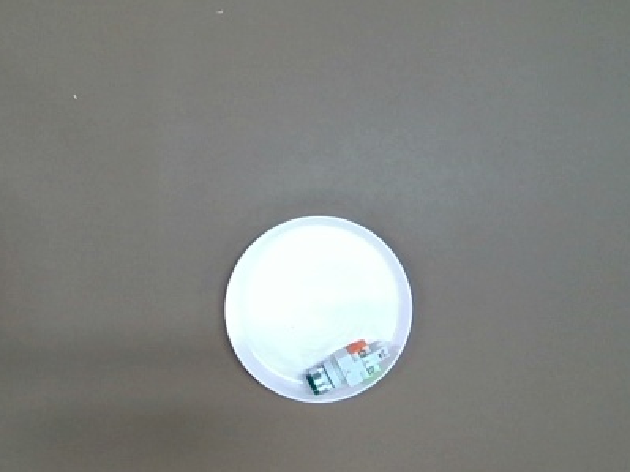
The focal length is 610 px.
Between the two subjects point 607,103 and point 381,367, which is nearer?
point 381,367

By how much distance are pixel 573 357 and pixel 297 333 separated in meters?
0.28

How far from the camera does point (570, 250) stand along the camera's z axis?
641mm

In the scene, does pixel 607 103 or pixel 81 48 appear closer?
pixel 81 48

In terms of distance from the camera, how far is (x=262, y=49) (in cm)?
62.0

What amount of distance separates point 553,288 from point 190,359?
0.38 metres

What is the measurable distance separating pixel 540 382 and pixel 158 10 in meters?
0.54

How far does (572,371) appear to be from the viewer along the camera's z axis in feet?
2.10

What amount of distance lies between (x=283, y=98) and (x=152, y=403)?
1.103 ft

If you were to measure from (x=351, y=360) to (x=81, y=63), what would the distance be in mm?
399

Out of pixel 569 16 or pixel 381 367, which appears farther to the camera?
pixel 569 16

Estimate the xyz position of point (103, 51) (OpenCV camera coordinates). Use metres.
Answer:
(-0.212, -0.185, 0.608)

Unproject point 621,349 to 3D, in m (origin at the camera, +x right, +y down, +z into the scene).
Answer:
(0.312, 0.118, 0.644)

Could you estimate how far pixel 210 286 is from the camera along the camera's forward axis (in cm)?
61.2

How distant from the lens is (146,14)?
61.2 cm

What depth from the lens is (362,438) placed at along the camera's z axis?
0.62 metres

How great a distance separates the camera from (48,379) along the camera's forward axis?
0.60m

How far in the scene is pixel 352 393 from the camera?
0.60 m

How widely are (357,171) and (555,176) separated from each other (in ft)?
0.65

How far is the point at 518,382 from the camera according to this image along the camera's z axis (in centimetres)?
63.4

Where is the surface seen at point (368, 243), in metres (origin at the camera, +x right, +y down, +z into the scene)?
(0.052, 0.009, 0.615)
